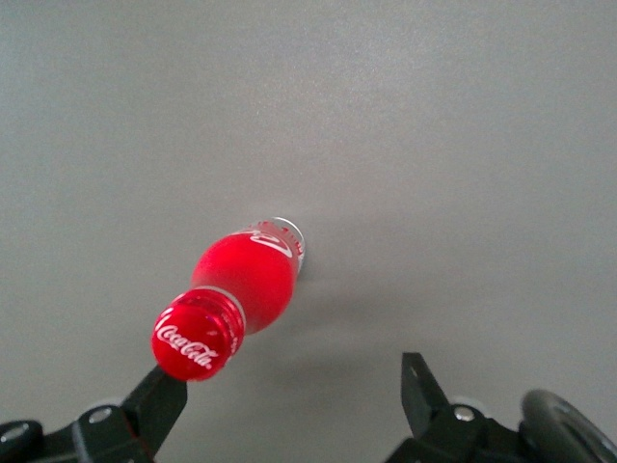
Q1. Work out how far point (158, 207) is from the camera's viewpoint.
A1. Approx. 29.6 centimetres.

Q2. Give me the depth of point (224, 124).
A2. Approx. 28.8 centimetres.

Q3. What's the z-distance of point (426, 415) from the camera?
A3. Approx. 10.2 centimetres.

Q4. What depth would a depth sensor at the camera report for point (154, 188)?
A4. Approx. 29.5 centimetres.

Q5. Is point (82, 71) less than 22 centimetres out from the lens? Return a boolean.
A5. False

Q6. Tell me how far into the scene point (264, 222) sits, measured from the camera.
A6. Approx. 27.5 centimetres.

